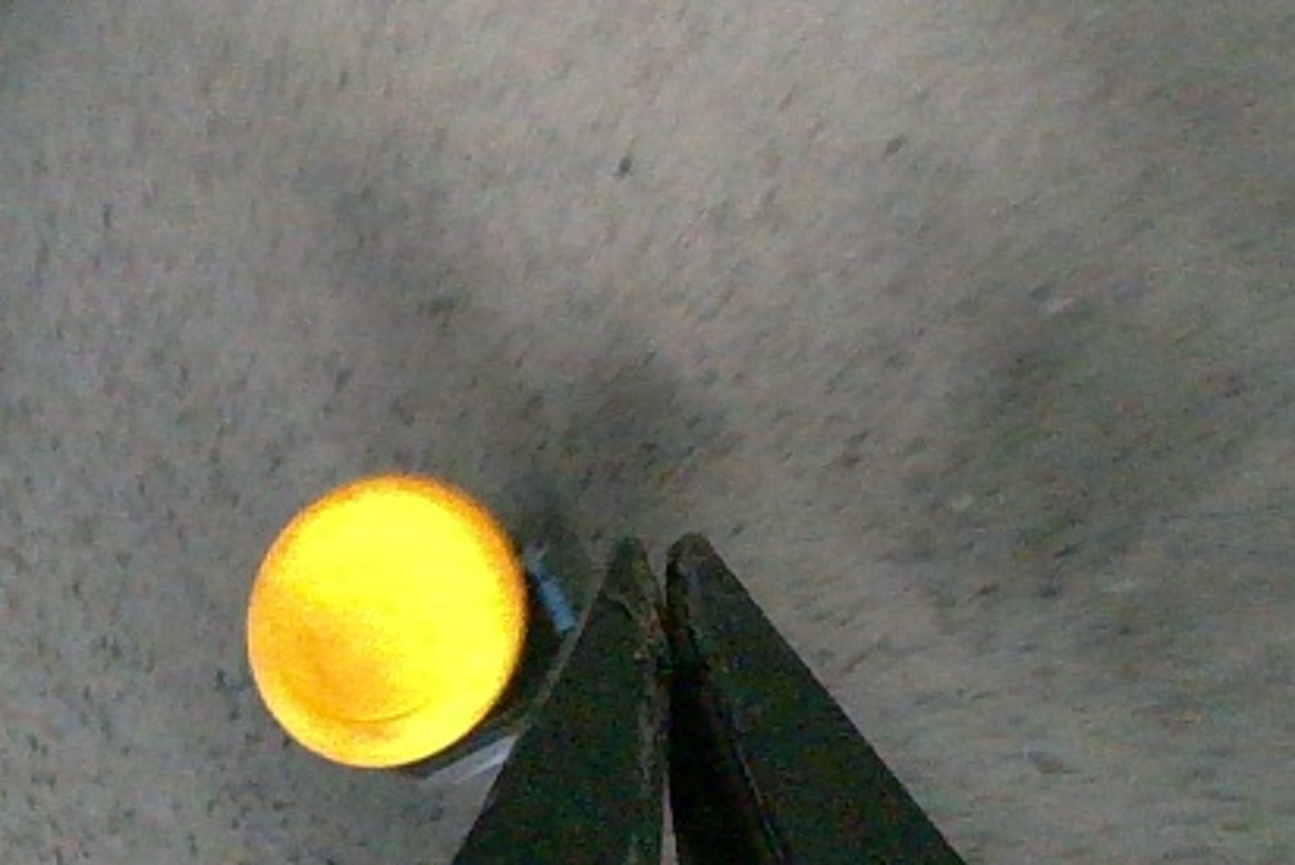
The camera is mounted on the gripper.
A grasp on the yellow button at (388, 596) requires a jaw opening of about 3.7 cm.
The yellow button at (388, 596) is at a depth of 16.5 cm.
